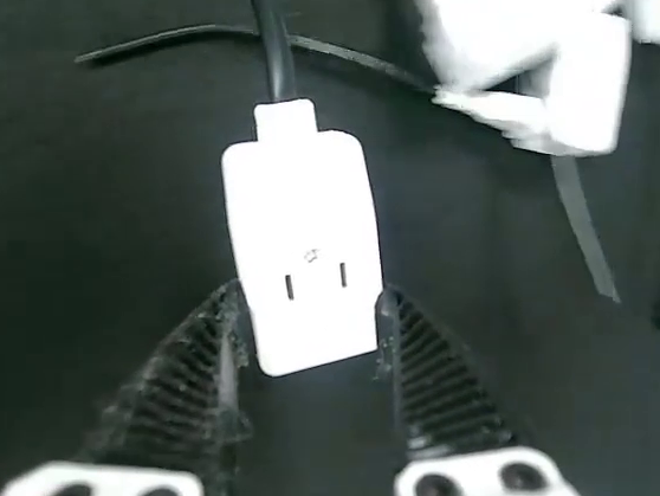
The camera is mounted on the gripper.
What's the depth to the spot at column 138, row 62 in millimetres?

188 millimetres.

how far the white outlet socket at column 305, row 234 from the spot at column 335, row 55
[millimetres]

105 millimetres.

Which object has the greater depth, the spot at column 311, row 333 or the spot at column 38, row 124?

The spot at column 38, row 124.

